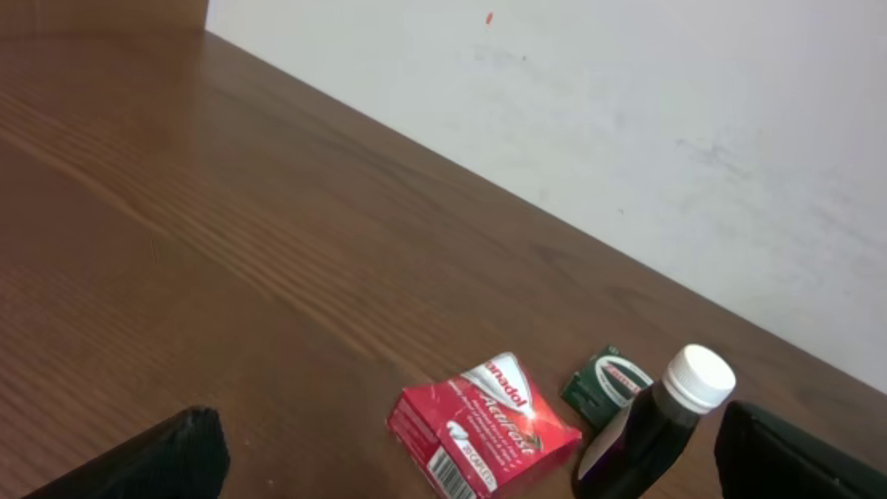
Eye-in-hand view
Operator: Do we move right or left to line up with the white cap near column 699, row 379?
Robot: right
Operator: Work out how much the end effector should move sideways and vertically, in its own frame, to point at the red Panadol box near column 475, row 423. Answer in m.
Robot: right by 0.009 m, down by 0.130 m
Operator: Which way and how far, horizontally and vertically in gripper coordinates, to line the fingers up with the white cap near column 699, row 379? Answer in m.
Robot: right by 0.120 m, down by 0.099 m
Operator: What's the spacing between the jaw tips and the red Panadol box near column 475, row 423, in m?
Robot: approximately 0.187 m
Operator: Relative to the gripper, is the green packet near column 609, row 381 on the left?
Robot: no
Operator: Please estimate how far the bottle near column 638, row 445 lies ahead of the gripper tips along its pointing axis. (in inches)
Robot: approximately 5.1 in
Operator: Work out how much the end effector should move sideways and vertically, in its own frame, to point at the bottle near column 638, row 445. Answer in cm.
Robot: right by 9.5 cm, down by 14.2 cm
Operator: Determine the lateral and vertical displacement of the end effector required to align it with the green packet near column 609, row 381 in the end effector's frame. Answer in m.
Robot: right by 0.105 m, down by 0.171 m
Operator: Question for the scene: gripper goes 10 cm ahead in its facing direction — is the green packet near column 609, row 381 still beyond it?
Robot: yes
